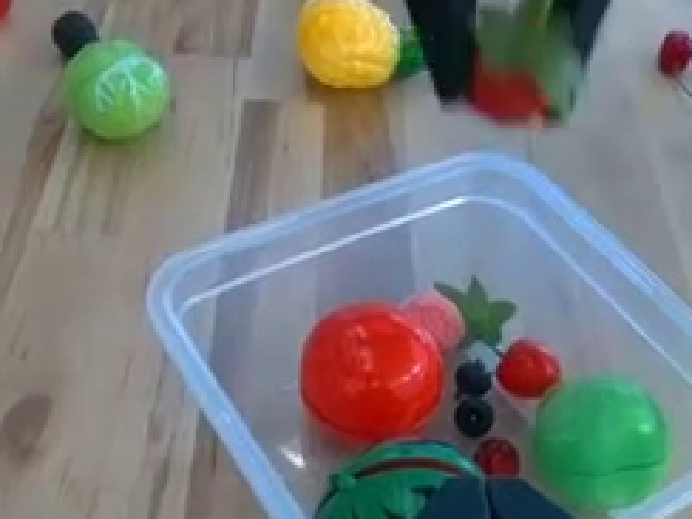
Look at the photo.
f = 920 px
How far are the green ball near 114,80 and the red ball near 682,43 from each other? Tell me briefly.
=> roughly 13.4 inches
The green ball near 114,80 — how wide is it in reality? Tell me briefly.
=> That'd be about 2.0 inches.
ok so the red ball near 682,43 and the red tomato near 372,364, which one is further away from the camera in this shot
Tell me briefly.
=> The red ball is more distant.
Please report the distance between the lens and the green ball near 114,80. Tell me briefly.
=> Looks like 17.4 inches.
